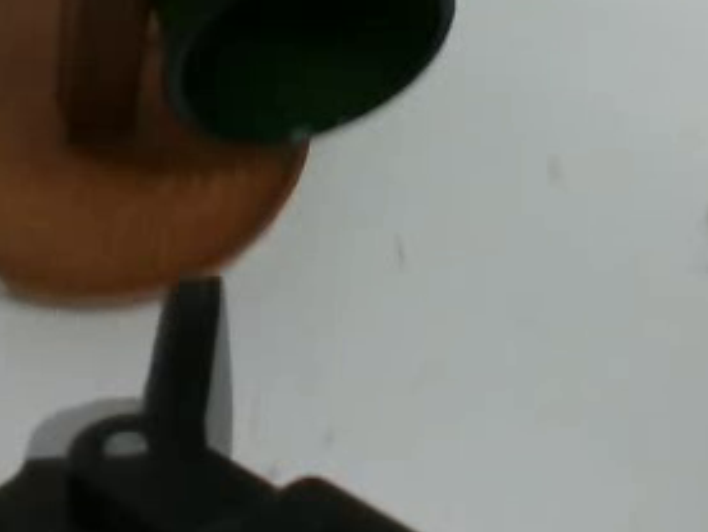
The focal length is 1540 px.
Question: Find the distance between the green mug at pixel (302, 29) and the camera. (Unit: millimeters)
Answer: 477 mm

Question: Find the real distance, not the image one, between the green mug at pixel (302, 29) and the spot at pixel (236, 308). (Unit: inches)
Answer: 3.7 in

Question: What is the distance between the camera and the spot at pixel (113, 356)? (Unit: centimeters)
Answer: 48.5 cm

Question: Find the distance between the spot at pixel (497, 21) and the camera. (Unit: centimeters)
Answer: 56.5 cm

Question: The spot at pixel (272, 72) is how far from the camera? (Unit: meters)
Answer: 0.471 m

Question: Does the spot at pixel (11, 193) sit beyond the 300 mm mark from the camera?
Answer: Yes

